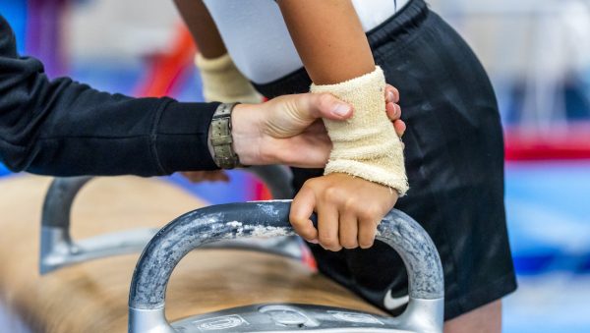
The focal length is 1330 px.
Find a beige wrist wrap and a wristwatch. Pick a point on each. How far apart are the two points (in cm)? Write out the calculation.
Beige wrist wrap: at (365, 134), depth ≈ 113.1 cm
Wristwatch: at (223, 138), depth ≈ 120.6 cm
Difference in the image plane ≈ 12.4 cm
Depth difference = 120.6 - 113.1 = 7.5 cm
Total distance = √(difference in the image plane² + depth difference²) = √(12.4² + 7.5²) = 14.5 cm
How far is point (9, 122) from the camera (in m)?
1.21
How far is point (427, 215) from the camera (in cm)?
126.7
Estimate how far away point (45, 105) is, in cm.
122.3
